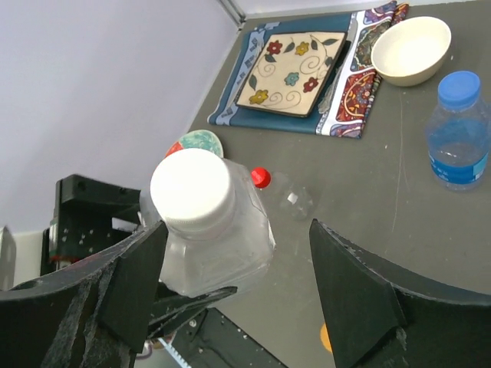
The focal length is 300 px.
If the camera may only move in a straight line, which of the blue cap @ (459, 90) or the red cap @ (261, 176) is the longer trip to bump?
the red cap
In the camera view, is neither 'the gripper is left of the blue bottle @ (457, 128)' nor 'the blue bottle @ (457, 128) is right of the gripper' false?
yes
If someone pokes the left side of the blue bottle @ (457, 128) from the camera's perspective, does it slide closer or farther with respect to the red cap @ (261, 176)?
farther
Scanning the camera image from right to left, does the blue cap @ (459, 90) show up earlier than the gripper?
yes
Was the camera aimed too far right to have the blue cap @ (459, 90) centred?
no
